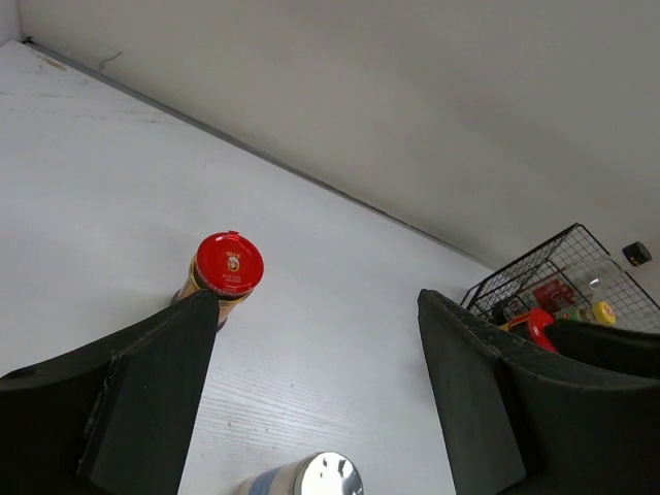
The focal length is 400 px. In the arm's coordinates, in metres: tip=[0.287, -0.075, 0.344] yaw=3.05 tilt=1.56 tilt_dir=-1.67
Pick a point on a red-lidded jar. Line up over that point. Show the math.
Red-lidded jar: at (228, 263)
Spot straight below the gripper: (150, 460)
Offset right in the image ≈ 0.009 m
Offset up in the image ≈ 0.146 m
Image right, in the arm's axes = (cos(yaw), sin(yaw)) = (cos(3.05), sin(3.05)) = (-0.996, 0.091)
Image up, in the arm's axes = (-sin(yaw), cos(yaw)) = (-0.091, -0.996)
Move = offset right × image right + offset up × image up = 0.009 × (-0.996, 0.091) + 0.146 × (-0.091, -0.996) = (-0.022, -0.145) m
New position = tip + move = (0.287, -0.075) + (-0.022, -0.145) = (0.265, -0.220) m
Length of the move = √((-0.022)² + (-0.145)²) = 0.147 m
Lined up already (within 0.02 m)? 0.147 ≥ 0.02, so no
